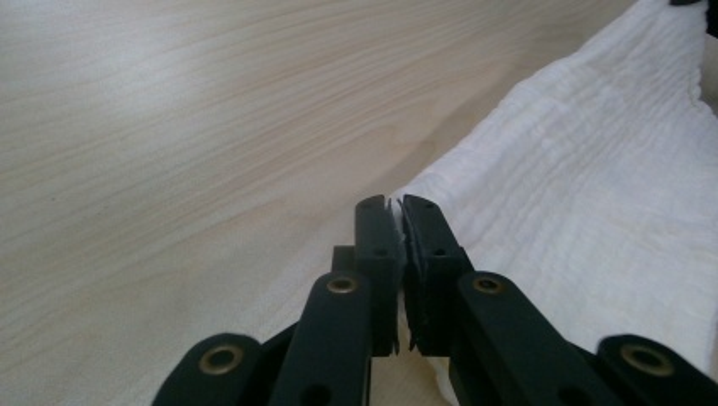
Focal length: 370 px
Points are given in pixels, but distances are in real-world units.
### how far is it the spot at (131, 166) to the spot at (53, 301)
I get 57 millimetres.

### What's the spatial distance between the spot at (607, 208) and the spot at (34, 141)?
Roughly 267 millimetres.

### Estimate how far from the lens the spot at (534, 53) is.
287 millimetres, roughly.

